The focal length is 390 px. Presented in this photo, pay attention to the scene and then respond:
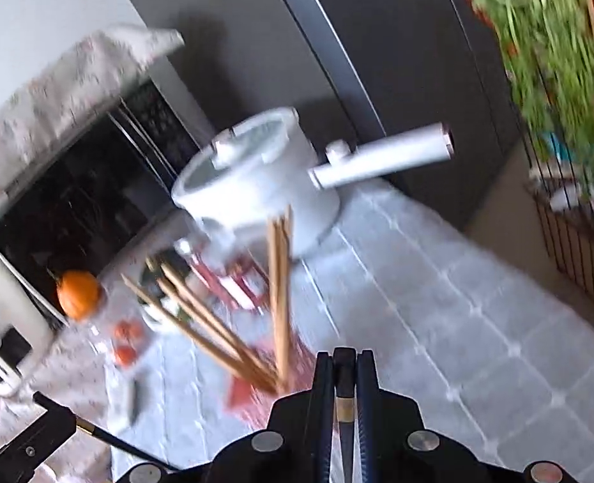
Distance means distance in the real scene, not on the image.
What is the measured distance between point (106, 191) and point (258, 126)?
0.33 meters

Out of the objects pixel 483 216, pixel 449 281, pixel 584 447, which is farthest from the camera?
pixel 483 216

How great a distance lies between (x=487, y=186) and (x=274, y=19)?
67.3 centimetres

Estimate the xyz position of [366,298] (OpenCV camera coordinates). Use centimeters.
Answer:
(8.7, 7.1, 48.4)

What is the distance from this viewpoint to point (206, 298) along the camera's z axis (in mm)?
623

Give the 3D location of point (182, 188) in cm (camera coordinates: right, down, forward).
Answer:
(-18.7, -8.7, 61.8)

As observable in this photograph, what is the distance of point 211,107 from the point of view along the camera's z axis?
3.371 feet

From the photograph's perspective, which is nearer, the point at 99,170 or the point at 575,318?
the point at 575,318

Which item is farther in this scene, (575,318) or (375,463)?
(575,318)

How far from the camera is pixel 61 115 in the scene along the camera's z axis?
610mm

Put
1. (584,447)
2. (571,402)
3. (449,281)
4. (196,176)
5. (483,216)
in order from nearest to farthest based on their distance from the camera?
(584,447) < (571,402) < (449,281) < (196,176) < (483,216)

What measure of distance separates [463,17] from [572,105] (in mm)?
672

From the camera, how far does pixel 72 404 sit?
725 mm

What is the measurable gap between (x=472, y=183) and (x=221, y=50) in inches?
26.44

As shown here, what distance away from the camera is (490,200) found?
92.7 centimetres

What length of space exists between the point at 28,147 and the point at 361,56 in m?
0.61

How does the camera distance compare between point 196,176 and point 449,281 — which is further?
point 196,176

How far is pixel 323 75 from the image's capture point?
0.67 m

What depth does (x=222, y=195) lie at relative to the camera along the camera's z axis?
1.765 ft

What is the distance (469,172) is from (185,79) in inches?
31.18

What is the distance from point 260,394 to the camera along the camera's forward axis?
36.8cm

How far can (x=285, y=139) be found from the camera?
20.75 inches

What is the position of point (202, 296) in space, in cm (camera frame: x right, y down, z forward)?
(-15.3, 8.6, 61.7)
